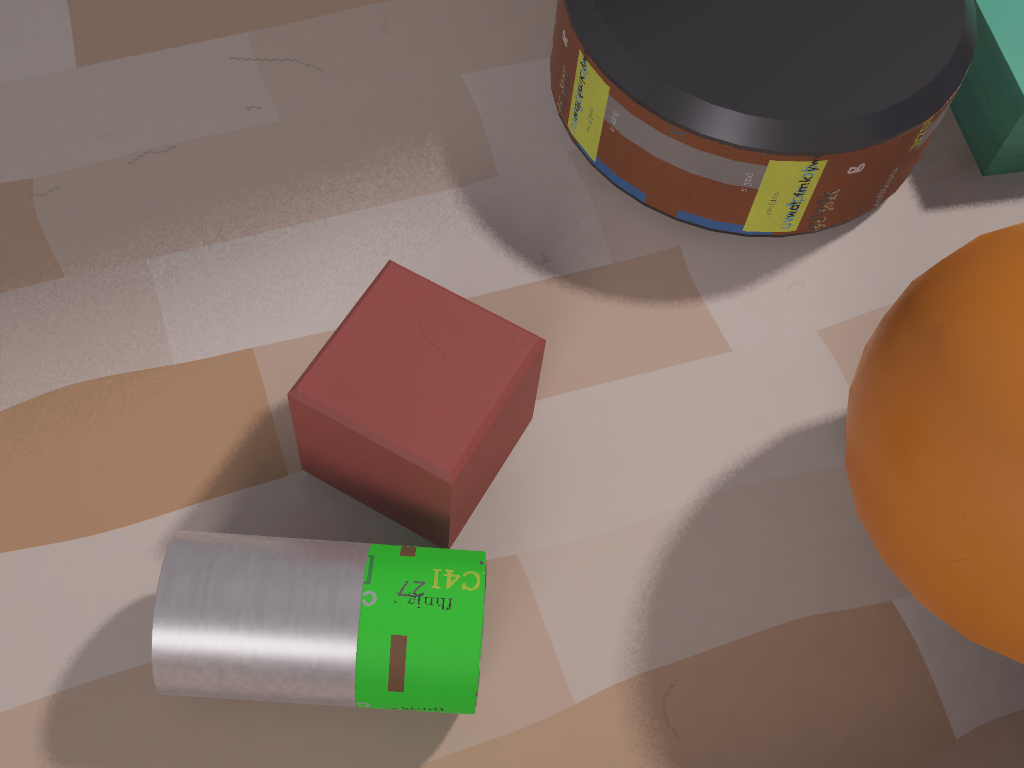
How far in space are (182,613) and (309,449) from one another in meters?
0.040

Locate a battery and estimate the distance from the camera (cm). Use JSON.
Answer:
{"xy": [319, 622], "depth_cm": 18.6}

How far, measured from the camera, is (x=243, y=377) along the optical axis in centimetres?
23.4

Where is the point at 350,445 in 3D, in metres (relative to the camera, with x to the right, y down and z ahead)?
(-0.027, 0.010, 0.202)

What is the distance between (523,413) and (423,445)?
0.031 meters

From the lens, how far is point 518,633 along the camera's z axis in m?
0.213

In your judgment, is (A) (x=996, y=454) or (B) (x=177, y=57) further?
(B) (x=177, y=57)

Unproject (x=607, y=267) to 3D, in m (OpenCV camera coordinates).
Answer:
(0.020, -0.024, 0.251)

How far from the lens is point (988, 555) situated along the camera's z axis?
0.176 meters

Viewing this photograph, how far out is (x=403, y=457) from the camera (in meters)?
0.194

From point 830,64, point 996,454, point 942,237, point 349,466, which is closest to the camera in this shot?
point 996,454

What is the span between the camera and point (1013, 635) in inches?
7.23

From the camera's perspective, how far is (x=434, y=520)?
0.209 m

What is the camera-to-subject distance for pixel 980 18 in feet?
0.860

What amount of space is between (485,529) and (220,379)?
0.058 meters

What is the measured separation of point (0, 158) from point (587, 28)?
0.124m

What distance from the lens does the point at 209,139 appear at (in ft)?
0.855
